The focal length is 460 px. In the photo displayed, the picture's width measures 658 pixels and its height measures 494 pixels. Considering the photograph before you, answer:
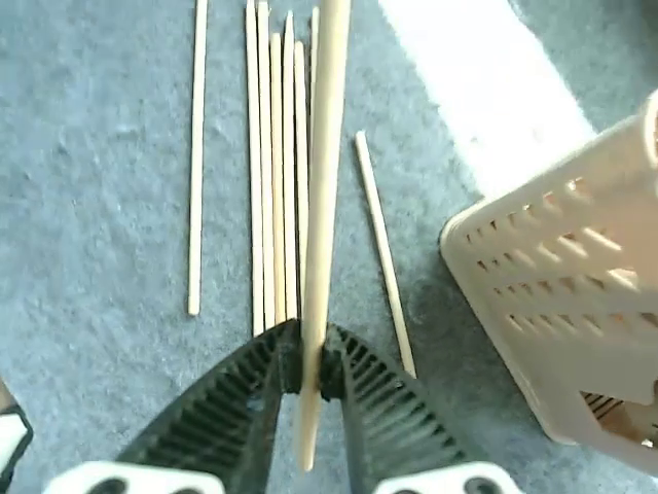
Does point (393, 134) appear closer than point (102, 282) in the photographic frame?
No

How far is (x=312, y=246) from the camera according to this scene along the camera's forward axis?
0.116 metres

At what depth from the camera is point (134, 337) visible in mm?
242

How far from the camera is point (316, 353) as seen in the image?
0.125 metres

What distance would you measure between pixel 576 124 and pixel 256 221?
209 millimetres

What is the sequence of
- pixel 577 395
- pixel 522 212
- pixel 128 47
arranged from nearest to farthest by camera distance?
pixel 522 212
pixel 577 395
pixel 128 47

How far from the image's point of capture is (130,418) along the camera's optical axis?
0.773 ft

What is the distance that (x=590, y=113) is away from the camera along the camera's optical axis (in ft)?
0.976

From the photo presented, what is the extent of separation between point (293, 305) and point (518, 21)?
229 millimetres

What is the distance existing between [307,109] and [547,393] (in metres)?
0.203

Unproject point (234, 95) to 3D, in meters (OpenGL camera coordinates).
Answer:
(-0.061, 0.088, -0.267)

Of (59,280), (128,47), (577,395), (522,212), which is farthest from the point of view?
(128,47)

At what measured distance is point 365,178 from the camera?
269mm

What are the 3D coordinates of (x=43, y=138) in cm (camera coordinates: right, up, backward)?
(-16.0, 5.9, -25.0)

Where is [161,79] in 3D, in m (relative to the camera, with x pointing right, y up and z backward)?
(-0.101, 0.095, -0.263)

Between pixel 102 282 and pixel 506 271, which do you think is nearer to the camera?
pixel 506 271

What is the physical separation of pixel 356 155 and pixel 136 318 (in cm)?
15.0

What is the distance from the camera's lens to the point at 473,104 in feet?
0.939

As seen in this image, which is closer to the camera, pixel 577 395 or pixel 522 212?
pixel 522 212

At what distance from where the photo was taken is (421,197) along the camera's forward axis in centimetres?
27.4

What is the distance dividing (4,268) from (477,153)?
0.268 metres

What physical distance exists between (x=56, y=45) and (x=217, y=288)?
6.40 inches

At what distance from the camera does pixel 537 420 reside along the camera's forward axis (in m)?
0.261
